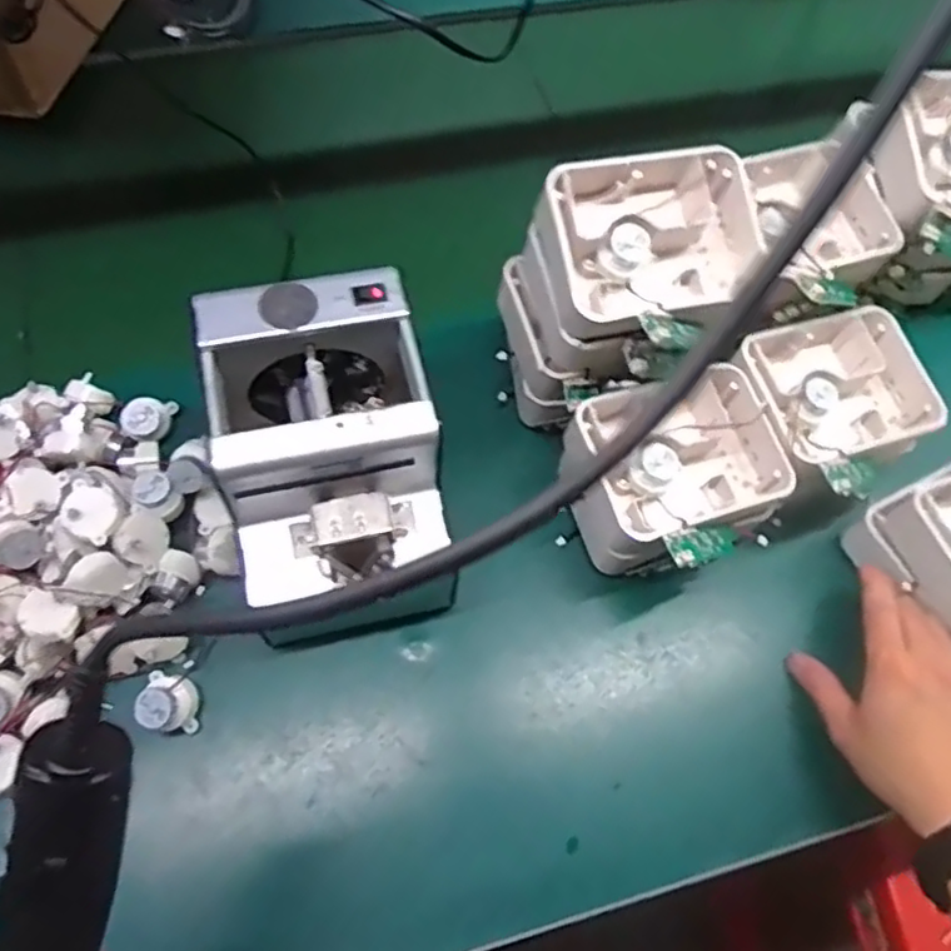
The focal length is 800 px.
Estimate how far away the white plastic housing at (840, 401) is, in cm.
56.5
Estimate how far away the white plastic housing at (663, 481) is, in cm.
55.3
